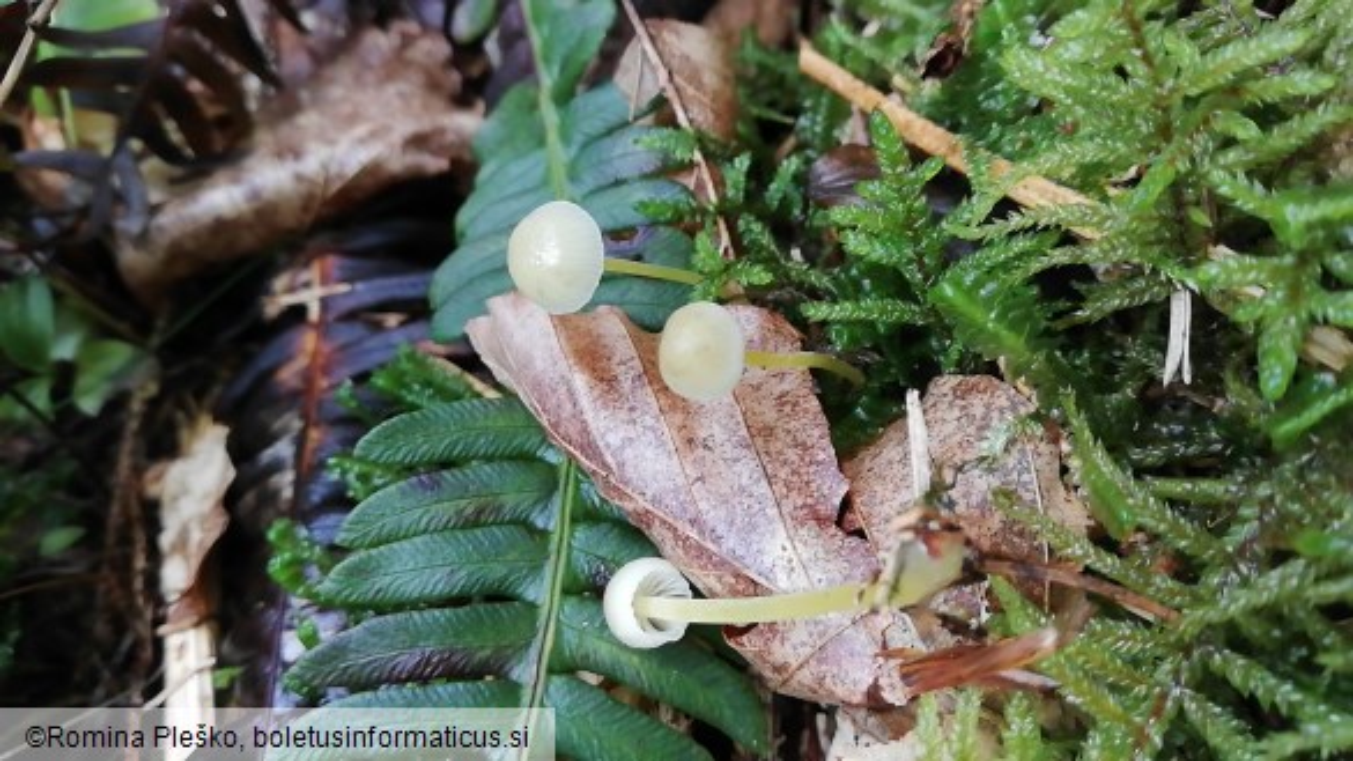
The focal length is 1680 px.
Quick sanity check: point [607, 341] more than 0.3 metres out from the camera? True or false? false
